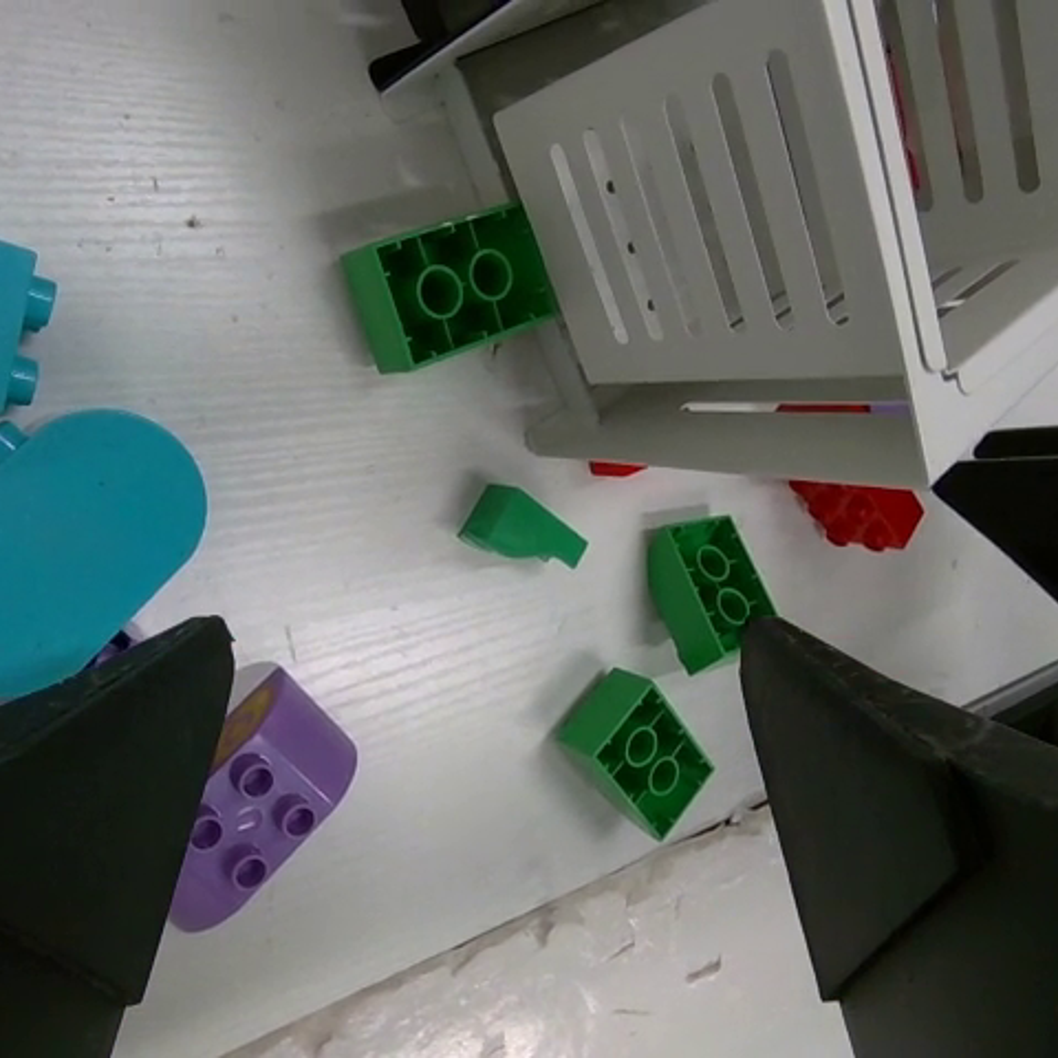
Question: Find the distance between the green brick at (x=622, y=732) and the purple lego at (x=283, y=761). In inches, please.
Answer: 4.3 in or so.

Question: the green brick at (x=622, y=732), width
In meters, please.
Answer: roughly 0.035 m

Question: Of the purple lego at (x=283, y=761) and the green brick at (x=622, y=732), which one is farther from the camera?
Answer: The green brick, by depth.

